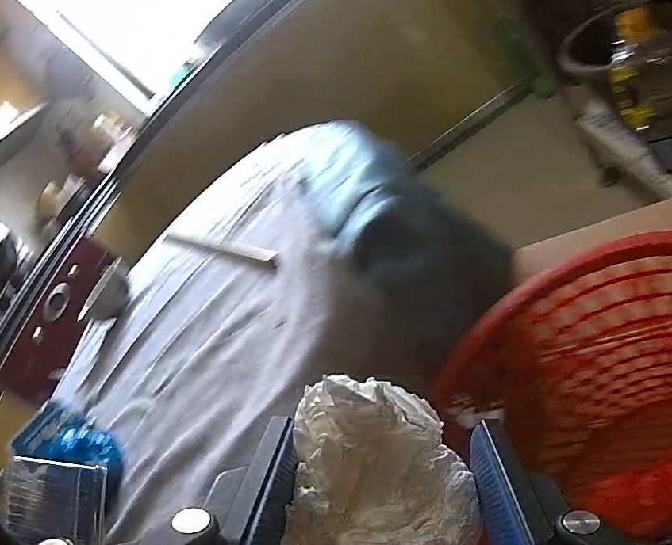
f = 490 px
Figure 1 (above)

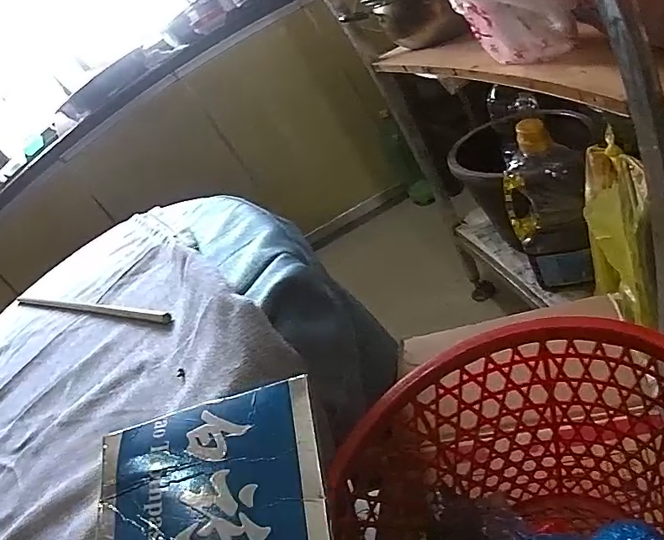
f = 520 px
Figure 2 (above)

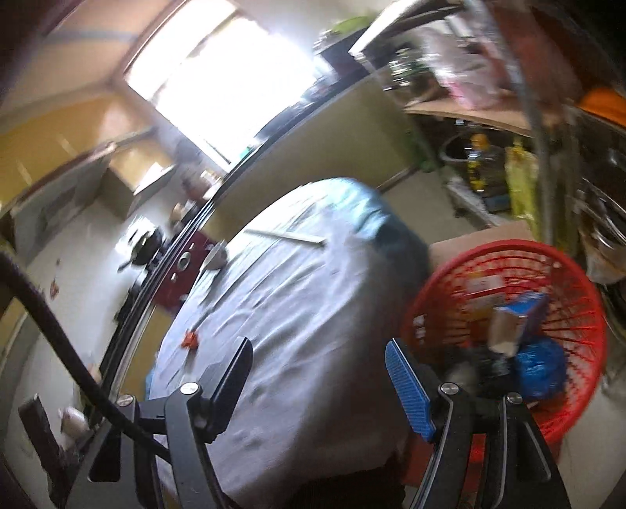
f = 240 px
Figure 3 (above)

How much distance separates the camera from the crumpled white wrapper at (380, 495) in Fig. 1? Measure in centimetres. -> 10 cm.
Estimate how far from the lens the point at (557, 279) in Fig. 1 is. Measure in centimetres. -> 25 cm.
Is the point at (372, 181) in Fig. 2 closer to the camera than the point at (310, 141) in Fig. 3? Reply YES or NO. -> NO.
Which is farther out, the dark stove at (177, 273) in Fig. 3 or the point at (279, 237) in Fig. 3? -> The dark stove at (177, 273) in Fig. 3.
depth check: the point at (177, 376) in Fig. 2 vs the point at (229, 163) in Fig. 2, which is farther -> The point at (229, 163) in Fig. 2.
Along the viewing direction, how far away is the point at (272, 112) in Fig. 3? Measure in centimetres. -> 167 cm.
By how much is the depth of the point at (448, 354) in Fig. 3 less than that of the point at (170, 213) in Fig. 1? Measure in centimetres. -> 143 cm.
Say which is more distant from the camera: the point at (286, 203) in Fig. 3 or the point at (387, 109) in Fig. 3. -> The point at (387, 109) in Fig. 3.
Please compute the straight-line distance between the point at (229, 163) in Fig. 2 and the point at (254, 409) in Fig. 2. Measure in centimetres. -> 146 cm.
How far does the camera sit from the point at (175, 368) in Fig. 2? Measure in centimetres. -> 32 cm.
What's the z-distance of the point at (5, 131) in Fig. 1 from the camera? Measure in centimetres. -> 153 cm.
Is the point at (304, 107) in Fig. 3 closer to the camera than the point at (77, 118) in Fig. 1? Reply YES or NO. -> YES.
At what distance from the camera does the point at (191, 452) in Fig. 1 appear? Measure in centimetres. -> 30 cm.
